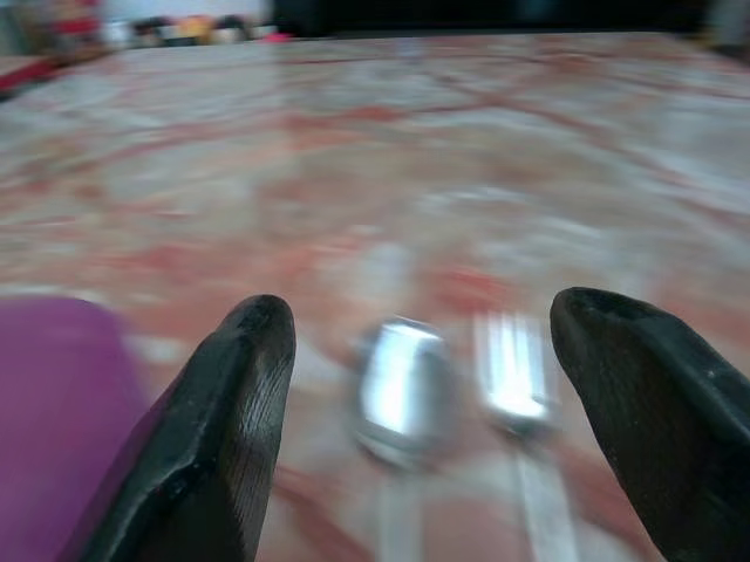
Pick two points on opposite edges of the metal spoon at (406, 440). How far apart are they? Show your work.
Physical size ≈ 3.0 cm
Edges: (357, 437), (441, 443)
Size in the image = √((441 - 357)² + (443 - 437)²) = 84 px
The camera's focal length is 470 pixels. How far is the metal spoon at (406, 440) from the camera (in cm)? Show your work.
Depth = focal length × physical size / size in the image = 470 × 3.0 / 84 = 16.8 cm
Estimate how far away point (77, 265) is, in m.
0.267
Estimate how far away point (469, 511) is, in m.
0.145
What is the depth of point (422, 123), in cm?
41.5
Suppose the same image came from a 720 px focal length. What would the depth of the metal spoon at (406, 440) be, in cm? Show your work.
Depth = focal length × physical size / size in the image = 720 × 3.0 / 84 = 25.7 cm
